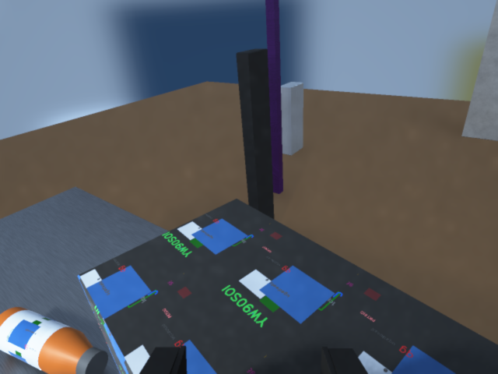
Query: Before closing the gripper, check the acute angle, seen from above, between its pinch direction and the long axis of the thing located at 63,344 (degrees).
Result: 22 degrees
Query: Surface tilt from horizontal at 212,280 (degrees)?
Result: 0 degrees
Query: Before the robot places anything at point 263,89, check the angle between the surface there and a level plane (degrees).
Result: 90 degrees
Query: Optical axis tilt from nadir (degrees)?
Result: 62 degrees
